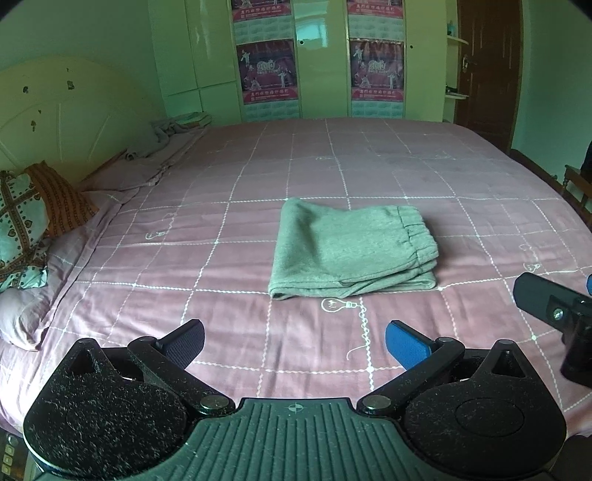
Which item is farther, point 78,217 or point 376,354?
point 78,217

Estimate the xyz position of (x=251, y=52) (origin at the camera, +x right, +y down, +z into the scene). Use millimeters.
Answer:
(-304, -1368, 1512)

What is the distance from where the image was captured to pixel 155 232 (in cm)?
67.1

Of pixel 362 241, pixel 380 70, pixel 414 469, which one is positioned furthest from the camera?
pixel 380 70

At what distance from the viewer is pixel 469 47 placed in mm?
1579

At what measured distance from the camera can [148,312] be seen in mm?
467

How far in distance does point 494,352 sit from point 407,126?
1.406 meters

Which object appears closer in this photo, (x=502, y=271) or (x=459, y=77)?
(x=502, y=271)

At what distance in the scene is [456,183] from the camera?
28.80 inches

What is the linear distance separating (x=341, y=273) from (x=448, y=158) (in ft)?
2.527

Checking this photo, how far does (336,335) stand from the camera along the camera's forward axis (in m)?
0.408

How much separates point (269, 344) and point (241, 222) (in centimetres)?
35.0

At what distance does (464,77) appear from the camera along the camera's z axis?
5.915 feet

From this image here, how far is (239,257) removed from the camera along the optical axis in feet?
1.864

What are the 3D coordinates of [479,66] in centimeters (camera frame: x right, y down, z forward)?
(172.8, -173.6, 168.6)

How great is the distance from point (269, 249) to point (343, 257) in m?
0.162

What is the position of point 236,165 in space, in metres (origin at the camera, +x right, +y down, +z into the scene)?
(-0.211, -0.304, 0.930)

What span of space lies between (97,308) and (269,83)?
1800 mm

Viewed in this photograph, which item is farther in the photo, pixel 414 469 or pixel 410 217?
pixel 410 217

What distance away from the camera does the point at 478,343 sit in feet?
1.157

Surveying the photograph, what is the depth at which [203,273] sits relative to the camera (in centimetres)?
53.8

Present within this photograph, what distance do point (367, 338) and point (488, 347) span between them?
8.21 inches

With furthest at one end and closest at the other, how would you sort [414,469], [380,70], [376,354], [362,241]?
1. [380,70]
2. [362,241]
3. [376,354]
4. [414,469]
